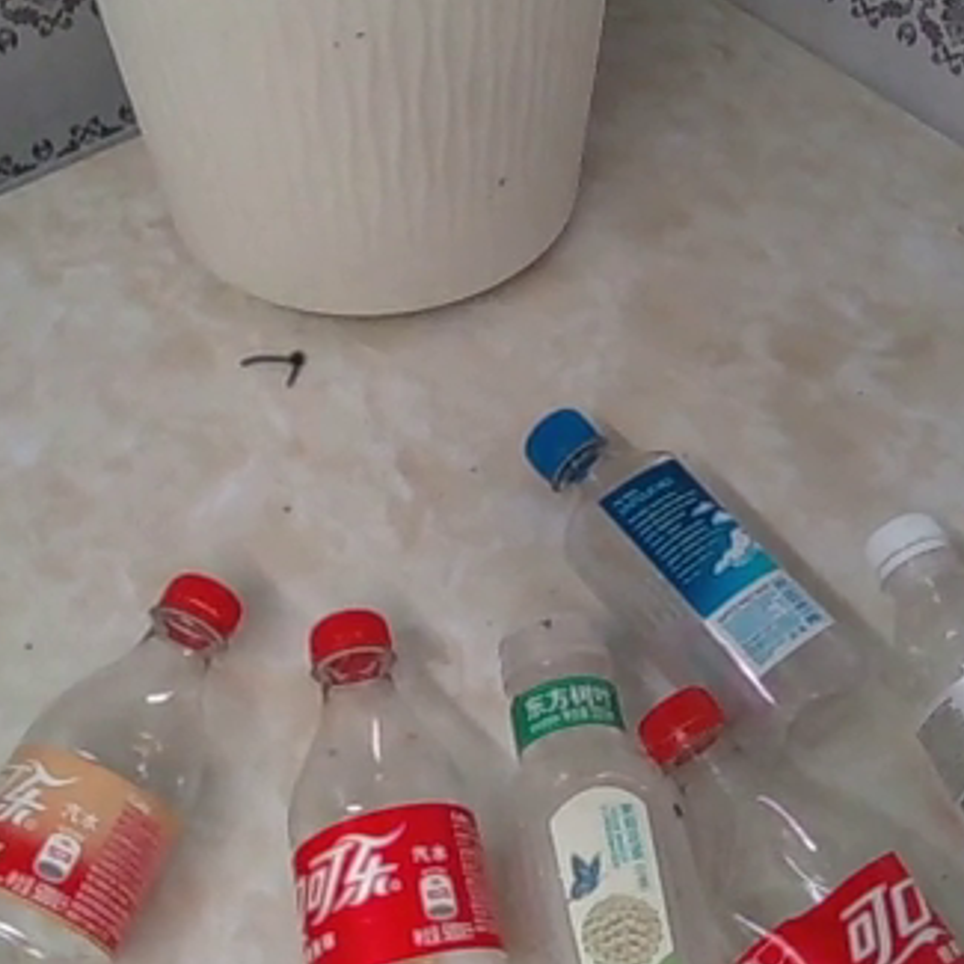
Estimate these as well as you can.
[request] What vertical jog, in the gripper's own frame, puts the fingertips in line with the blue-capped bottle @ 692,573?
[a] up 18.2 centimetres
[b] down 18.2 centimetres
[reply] b
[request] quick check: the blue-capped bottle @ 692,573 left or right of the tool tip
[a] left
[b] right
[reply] b
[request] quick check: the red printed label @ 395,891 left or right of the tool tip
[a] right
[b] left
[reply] b
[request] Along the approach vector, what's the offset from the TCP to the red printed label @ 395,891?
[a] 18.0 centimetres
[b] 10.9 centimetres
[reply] a
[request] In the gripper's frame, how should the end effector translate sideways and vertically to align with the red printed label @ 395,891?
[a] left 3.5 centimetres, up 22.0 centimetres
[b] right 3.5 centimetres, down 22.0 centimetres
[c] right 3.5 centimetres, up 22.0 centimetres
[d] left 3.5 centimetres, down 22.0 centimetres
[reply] d
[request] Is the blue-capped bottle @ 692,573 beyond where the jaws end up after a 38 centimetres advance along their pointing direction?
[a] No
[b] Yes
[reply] a
